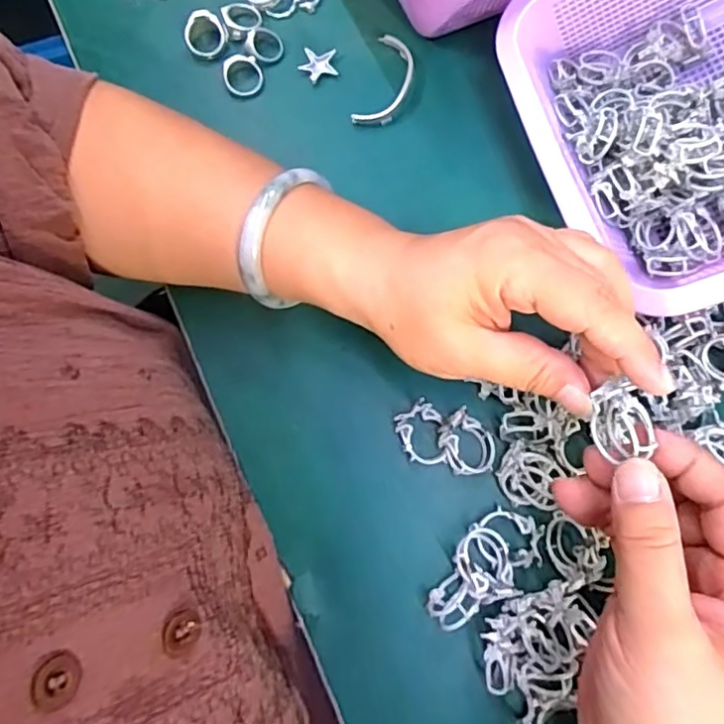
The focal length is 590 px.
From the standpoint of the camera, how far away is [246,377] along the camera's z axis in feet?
1.064

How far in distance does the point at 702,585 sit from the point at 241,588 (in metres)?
0.171

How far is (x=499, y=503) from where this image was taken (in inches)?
11.80

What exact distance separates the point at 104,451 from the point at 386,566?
149 mm

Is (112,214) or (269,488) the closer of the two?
(112,214)

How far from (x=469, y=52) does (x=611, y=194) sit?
0.474 feet

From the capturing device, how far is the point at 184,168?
0.873 feet

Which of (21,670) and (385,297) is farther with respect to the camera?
(385,297)

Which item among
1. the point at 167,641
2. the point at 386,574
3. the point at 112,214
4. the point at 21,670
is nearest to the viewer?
the point at 21,670

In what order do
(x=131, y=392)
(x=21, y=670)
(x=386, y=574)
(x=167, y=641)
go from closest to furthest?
(x=21, y=670) < (x=167, y=641) < (x=131, y=392) < (x=386, y=574)

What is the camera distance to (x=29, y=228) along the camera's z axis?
0.245 metres

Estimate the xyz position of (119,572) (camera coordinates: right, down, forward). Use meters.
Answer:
(-0.075, 0.064, 0.207)

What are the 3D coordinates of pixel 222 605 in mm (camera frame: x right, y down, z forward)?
(-49, 85, 238)

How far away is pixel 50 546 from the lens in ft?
0.638

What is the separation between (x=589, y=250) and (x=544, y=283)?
41 mm

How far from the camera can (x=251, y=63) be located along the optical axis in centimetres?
34.4

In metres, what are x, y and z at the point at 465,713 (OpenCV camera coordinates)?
(0.049, 0.154, 0.291)

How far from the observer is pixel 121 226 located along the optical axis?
27.3 cm

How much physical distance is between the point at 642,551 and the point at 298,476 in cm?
16.6

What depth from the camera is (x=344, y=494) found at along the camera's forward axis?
12.16 inches

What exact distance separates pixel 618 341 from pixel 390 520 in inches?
6.07

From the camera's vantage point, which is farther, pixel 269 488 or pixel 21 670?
pixel 269 488

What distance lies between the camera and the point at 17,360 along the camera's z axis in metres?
0.208
